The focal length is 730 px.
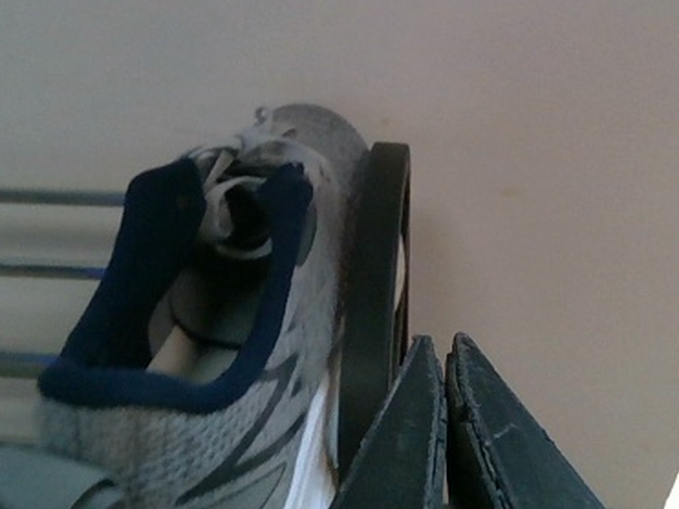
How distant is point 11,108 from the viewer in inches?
17.04

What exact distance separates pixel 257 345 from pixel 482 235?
285mm

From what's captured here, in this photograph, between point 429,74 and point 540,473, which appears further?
point 429,74

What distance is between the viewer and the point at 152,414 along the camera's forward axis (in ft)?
0.544

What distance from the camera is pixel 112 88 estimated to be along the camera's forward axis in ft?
1.367

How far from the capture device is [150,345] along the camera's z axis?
22.0cm

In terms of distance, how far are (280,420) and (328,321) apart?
0.174 ft

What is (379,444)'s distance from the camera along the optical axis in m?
0.077

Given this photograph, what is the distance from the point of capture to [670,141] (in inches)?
16.02

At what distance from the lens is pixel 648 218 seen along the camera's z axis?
44.5 centimetres

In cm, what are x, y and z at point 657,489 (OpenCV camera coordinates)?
(28.5, 21.0, 65.0)

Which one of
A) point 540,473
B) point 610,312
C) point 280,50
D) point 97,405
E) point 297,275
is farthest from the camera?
point 610,312

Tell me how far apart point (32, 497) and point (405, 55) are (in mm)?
295

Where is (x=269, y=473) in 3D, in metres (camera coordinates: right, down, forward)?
(-0.019, 0.059, 0.206)

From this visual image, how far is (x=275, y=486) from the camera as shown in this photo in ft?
0.685

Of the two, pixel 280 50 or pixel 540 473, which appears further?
pixel 280 50

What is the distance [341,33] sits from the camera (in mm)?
380

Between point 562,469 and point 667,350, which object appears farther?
point 667,350

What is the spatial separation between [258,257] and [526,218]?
0.231 metres

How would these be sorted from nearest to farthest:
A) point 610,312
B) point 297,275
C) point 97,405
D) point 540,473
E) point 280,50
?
1. point 540,473
2. point 97,405
3. point 297,275
4. point 280,50
5. point 610,312

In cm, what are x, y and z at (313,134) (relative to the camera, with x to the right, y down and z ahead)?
(-1.1, -5.2, 31.6)

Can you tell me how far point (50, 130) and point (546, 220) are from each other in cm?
30.8

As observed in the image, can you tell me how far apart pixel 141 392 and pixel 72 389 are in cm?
1.4
